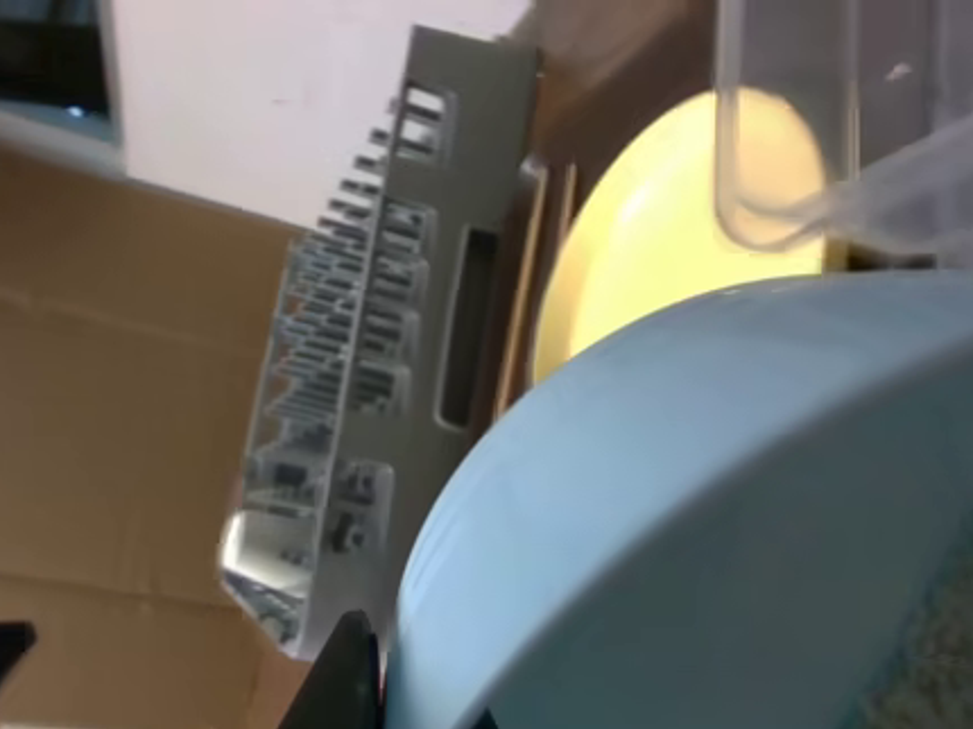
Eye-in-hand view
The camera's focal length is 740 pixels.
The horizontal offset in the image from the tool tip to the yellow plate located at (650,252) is 127 millimetres to the right.
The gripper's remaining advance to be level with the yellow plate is 278 millimetres.
